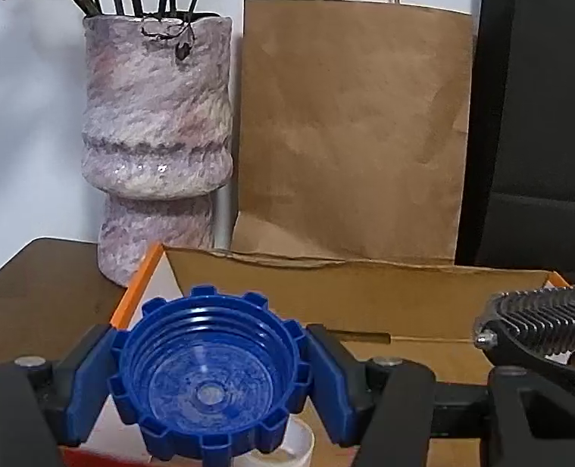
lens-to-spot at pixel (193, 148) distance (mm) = 442
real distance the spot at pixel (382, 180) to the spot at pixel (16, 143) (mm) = 393
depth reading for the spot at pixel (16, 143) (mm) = 567
